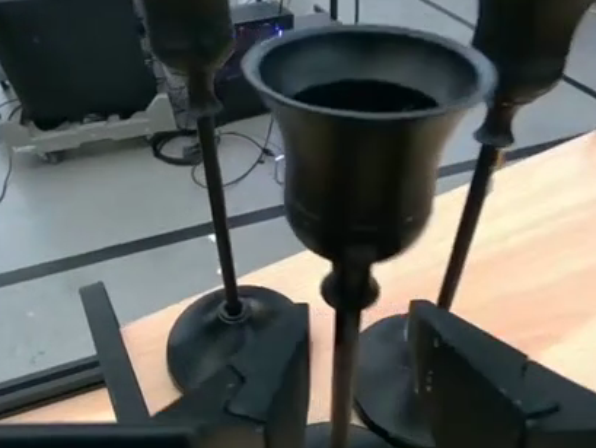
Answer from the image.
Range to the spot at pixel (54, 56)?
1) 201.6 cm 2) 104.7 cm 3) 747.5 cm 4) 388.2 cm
1)
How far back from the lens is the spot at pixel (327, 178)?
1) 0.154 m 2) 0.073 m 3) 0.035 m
2)
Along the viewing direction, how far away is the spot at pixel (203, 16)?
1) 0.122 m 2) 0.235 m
1)
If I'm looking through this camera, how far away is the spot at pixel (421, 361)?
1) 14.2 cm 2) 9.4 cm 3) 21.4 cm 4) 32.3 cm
2)
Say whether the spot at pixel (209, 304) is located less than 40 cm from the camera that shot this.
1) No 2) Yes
2)
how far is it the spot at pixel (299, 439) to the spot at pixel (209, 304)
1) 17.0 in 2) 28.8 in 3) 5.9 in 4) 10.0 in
3)
